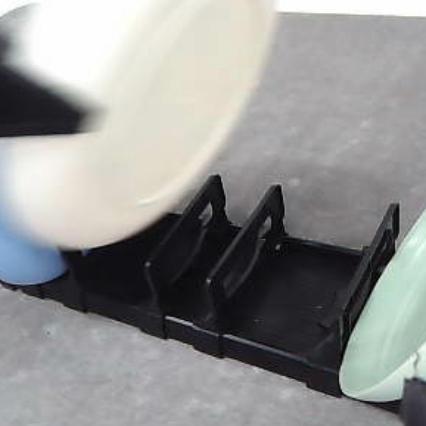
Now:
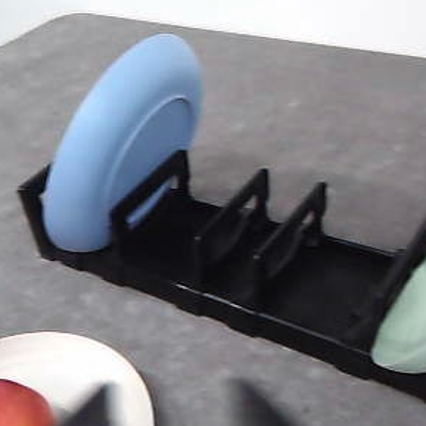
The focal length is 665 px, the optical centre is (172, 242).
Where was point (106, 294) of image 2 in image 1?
[70, 322]
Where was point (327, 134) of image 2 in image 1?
[291, 116]
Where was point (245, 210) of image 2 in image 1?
[204, 216]
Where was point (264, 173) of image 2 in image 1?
[217, 179]
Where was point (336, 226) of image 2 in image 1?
[302, 223]
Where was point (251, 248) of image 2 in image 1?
[214, 258]
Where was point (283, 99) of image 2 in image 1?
hidden
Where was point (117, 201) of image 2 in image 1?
hidden
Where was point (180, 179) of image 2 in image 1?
hidden
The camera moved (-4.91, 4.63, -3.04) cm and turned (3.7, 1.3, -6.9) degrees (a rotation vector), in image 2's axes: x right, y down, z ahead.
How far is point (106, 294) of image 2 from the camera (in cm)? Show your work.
Same point in image 1: (70, 322)
Lens distortion: small
Corrected for the turn = (70, 322) rotated by (-3.7, -1.3, 6.9) degrees = (42, 352)
Disparity in x = 42 - 106 = -64 px
Pixels from centre = 42 - 172 = -130 px
Depth = (focal length · move right - pixels from centre · move ahead) / disparity = (665 · (-4.91) - (-130) · (-3.04)) / (-64) = (-3265.15 - 395.2) / (-64) = -3660.35 / (-64) = 57.2 cm
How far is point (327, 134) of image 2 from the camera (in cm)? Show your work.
Same point in image 1: (291, 116)
Lens distortion: small
Corrected for the turn = (291, 116) rotated by (-3.7, -1.3, 6.9) degrees = (286, 174)
Disparity in x = 286 - 327 = -41 px
Pixels from centre = 286 - 172 = 114 px
Depth = (focal length · move right - pixels from centre · move ahead) / disparity = (665 · (-4.91) - 114 · (-3.04)) / (-41) = (-3265.15 - (-346.56)) / (-41) = -2918.59 / (-41) = 71.2 cm
